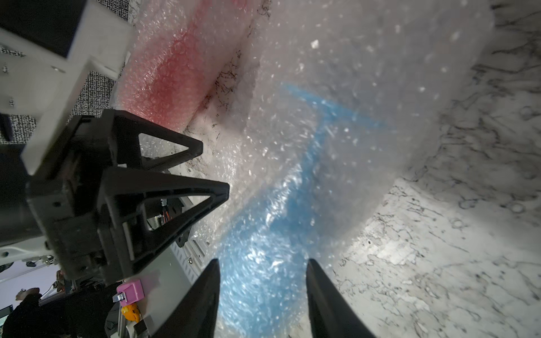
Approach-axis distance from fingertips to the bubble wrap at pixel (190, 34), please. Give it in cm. 15.4 cm ahead.
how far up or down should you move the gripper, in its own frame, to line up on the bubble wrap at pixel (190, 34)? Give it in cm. Shift 11.1 cm up.
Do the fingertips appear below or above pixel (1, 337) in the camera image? In the camera image, the fingertips are above pixel (1, 337).
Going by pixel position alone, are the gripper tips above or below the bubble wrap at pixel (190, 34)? In the image, the gripper tips are below the bubble wrap at pixel (190, 34).
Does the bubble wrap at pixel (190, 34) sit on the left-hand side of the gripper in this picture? Yes
